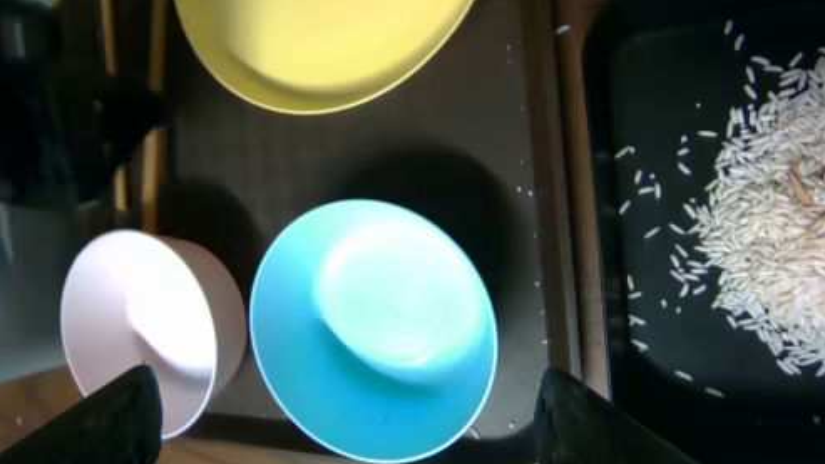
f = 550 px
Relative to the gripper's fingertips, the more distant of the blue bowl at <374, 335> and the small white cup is the small white cup.
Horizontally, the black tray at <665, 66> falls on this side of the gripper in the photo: right
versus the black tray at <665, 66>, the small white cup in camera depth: farther
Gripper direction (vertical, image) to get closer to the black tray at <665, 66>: up.
